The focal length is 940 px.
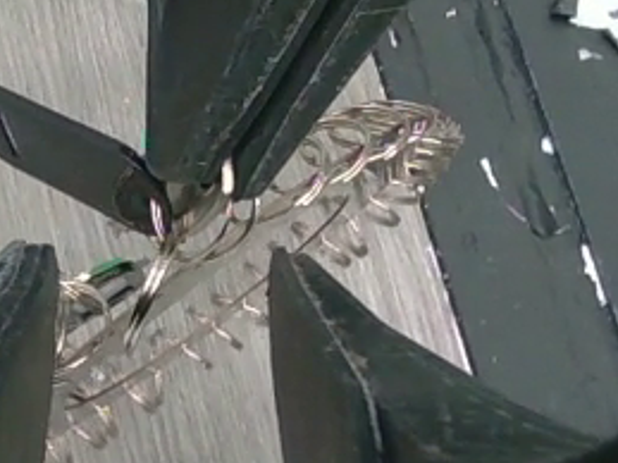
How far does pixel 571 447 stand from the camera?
0.247 feet

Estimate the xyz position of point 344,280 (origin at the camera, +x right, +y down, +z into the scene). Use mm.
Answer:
(13, 19, 390)

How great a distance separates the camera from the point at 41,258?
0.437ft

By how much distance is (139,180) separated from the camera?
0.495 feet

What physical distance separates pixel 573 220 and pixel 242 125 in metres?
0.291

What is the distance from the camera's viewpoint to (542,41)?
1.346 ft

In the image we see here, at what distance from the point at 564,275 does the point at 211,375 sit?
14.8 centimetres

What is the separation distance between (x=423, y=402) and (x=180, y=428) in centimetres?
30.0

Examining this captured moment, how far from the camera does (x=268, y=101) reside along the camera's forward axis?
0.133 m

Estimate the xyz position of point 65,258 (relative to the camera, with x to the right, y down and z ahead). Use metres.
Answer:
(-0.101, 0.011, 0.380)

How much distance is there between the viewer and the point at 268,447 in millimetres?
378

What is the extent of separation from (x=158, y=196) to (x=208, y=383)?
0.239m

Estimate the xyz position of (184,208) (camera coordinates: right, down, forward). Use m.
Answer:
(-0.020, -0.004, 0.149)

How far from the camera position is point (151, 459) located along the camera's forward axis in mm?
373

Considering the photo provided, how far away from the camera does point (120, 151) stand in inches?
5.97

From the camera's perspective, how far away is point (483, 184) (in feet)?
1.313
